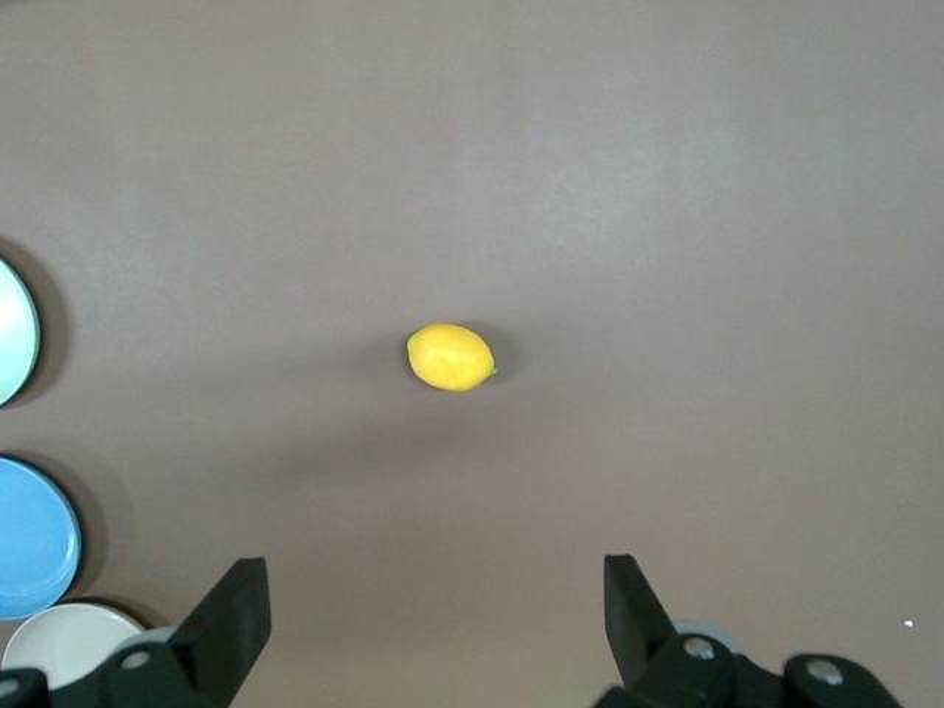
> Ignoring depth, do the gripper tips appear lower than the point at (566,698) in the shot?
No
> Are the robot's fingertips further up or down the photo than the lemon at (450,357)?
Down
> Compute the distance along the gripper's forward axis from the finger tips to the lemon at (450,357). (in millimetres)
Around 381 mm
